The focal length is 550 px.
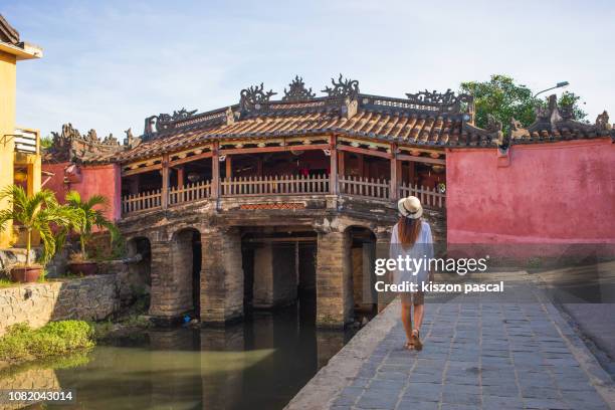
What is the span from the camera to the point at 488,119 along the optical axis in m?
15.1

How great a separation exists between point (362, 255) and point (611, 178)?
9551mm

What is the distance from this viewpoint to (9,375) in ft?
38.1

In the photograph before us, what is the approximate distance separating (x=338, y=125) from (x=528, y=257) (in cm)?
635

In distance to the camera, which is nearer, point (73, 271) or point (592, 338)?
point (592, 338)

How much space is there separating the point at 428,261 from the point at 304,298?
1769cm

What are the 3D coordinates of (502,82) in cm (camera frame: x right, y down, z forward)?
(1076, -672, 3038)

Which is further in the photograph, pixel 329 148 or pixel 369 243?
pixel 369 243

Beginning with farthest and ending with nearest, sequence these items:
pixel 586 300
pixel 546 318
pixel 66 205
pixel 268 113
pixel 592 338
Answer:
pixel 268 113, pixel 66 205, pixel 586 300, pixel 546 318, pixel 592 338

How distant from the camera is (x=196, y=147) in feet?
56.6

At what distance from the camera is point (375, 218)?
15586mm

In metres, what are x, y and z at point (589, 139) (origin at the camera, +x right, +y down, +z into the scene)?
(7.07, -1.65, 13.84)

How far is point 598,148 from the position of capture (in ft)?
45.3

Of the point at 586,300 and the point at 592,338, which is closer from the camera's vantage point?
the point at 592,338

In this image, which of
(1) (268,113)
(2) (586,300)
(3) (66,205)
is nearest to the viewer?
(2) (586,300)

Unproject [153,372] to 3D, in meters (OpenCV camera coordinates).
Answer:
(-3.44, 3.73, 12.29)

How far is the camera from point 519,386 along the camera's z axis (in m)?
4.79

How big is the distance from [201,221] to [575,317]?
11.4m

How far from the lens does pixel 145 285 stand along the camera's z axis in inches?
734

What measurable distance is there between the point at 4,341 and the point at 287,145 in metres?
8.88

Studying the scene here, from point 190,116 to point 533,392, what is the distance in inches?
709

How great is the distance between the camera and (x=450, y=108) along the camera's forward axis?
1748 cm
